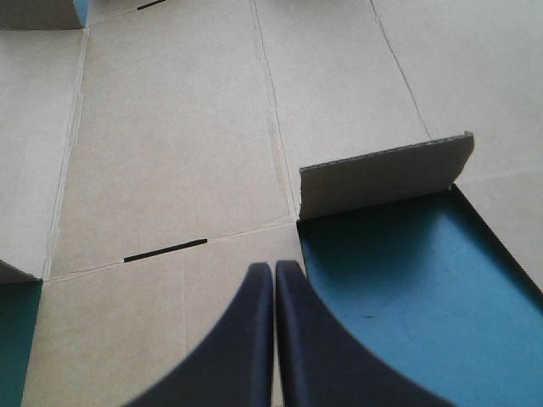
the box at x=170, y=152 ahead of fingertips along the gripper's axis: 22.0 cm.
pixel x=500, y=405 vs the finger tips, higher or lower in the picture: Lower.
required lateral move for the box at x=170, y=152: Left.
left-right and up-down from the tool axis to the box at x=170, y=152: 7.7 cm left, 2.4 cm down.
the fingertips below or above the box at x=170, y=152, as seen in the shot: Below.
